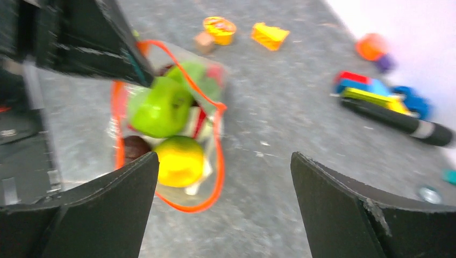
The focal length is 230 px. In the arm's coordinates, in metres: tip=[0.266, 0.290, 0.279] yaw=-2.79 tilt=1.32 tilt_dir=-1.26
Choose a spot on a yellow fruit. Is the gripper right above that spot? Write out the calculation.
Yellow fruit: pixel (179, 150)
Spot straight below the gripper: (200, 204)
Gap right in the picture ≈ -0.035 m
Gap up in the picture ≈ 0.051 m
Picture right, in the arm's axes = (cos(yaw), sin(yaw)) = (cos(-2.79), sin(-2.79)) = (-0.939, -0.344)
Picture up, in the arm's axes = (-sin(yaw), cos(yaw)) = (0.344, -0.939)
Move = gap right × picture right + gap up × picture up = -0.035 × (-0.939, -0.344) + 0.051 × (0.344, -0.939) = (0.050, -0.036) m
Target = tip + move = (0.266, 0.290) + (0.050, -0.036) = (0.316, 0.254) m
Length of the move = √(0.050² + (-0.036)²) = 0.062 m
Lined up (within 0.02 m)? 0.062 ≥ 0.02, so no
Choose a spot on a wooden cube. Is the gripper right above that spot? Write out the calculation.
Wooden cube: pixel (205, 41)
Spot straight below the gripper: (200, 204)
Gap right in the picture ≈ -0.008 m (measured parallel to the ground, though from here the point appears right of the landing spot)
Gap up in the picture ≈ 0.320 m
Picture right, in the arm's axes = (cos(yaw), sin(yaw)) = (cos(-2.79), sin(-2.79)) = (-0.939, -0.344)
Picture up, in the arm's axes = (-sin(yaw), cos(yaw)) = (0.344, -0.939)
Move = gap right × picture right + gap up × picture up = -0.008 × (-0.939, -0.344) + 0.320 × (0.344, -0.939) = (0.118, -0.298) m
Target = tip + move = (0.266, 0.290) + (0.118, -0.298) = (0.384, -0.008) m
Length of the move = √(0.118² + (-0.298)²) = 0.321 m
Lined up (within 0.02 m)? 0.321 ≥ 0.02, so no
